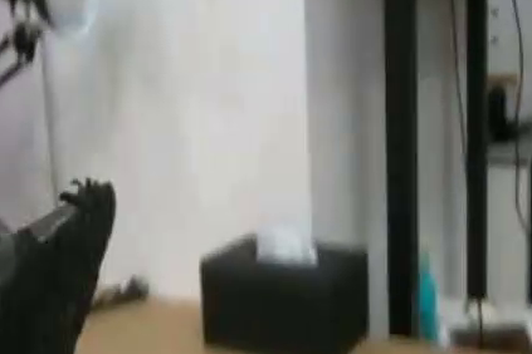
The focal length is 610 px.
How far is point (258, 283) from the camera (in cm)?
80.6
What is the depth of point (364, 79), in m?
1.033
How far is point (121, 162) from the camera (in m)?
1.068
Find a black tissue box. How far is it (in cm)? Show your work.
Position in the image: (292, 311)
Opposite edges: (201, 292), (367, 310)
Apparent size = √((367 - 201)² + (310 - 292)²) = 167 px
Actual size ≈ 23.0 cm
Depth = focal length × actual size / apparent size = 610 × 23.0 / 167 = 84.0 cm
